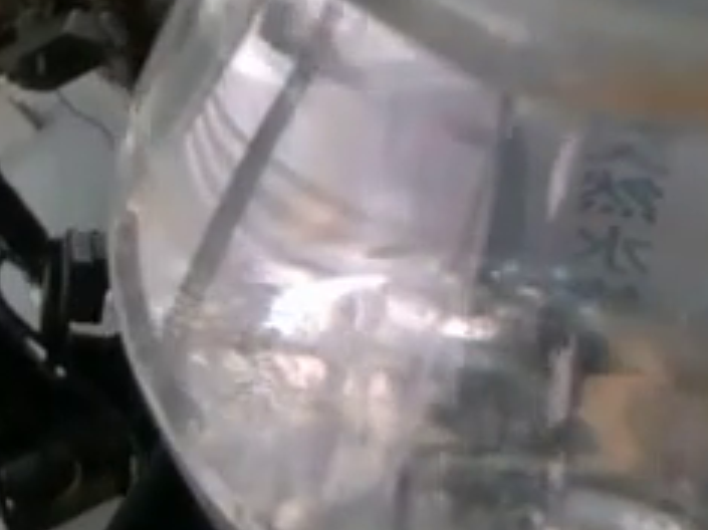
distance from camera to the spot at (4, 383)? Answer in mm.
~583mm
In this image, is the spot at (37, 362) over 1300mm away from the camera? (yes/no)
no
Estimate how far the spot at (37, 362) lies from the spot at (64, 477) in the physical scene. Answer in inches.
~3in
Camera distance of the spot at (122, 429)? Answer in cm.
~59cm
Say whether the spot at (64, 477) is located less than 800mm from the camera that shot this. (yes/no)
yes
